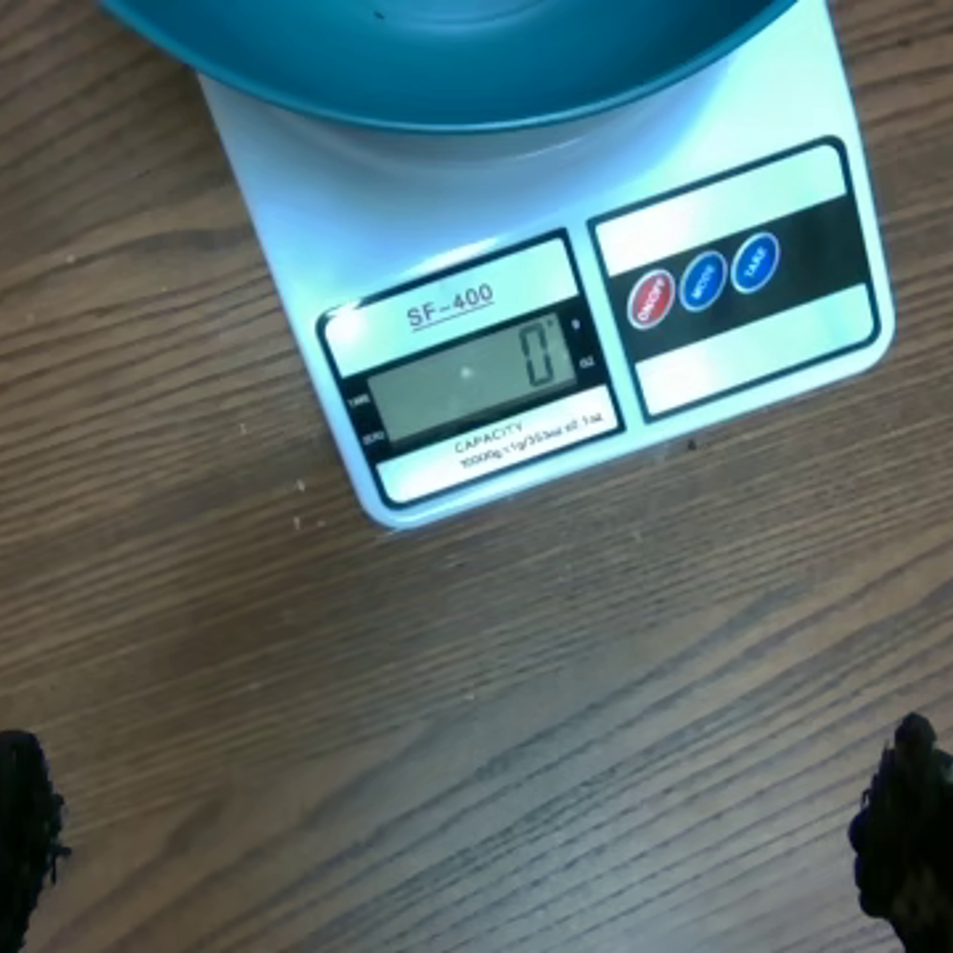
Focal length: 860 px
Operator: What is the current distance between the fingertips and the white scale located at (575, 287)?
[a] 90 mm
[b] 442 mm
[c] 153 mm
[d] 260 mm
Robot: c
Operator: How far am I from the blue bowl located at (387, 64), measured at the fingertips?
[a] 163 mm
[b] 243 mm
Robot: a
